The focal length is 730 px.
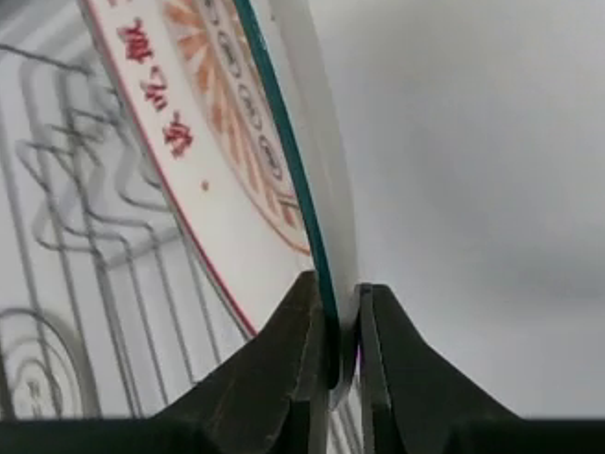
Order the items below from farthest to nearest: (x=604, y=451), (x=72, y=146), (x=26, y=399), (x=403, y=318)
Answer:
(x=26, y=399) → (x=72, y=146) → (x=403, y=318) → (x=604, y=451)

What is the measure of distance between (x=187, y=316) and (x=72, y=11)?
0.968ft

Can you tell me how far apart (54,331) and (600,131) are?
1.640 ft

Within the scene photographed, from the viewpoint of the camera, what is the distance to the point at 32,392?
2.262 ft

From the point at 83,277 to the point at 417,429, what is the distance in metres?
0.603

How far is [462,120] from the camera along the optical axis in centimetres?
42.2

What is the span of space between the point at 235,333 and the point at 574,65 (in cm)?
29.9

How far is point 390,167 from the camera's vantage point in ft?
1.486

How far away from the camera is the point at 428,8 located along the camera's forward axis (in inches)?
17.08

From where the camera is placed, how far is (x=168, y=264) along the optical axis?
0.577 m

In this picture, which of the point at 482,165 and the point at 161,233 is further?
the point at 161,233

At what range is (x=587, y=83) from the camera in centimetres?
37.7

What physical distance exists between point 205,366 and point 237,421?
0.487 meters

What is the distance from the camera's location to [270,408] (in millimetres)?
84

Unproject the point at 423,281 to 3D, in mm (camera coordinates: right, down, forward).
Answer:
(74, 33, 440)

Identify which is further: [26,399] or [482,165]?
[26,399]

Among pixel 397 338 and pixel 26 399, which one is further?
pixel 26 399

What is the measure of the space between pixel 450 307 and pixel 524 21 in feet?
0.561

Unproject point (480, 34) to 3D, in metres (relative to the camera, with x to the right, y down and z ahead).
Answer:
(0.104, -0.113, 0.414)

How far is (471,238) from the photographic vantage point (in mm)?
420

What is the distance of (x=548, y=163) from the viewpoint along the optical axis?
39.1 centimetres

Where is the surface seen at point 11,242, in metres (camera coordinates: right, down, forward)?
(-0.276, 0.014, 0.711)

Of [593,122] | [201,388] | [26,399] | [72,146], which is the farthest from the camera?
[26,399]
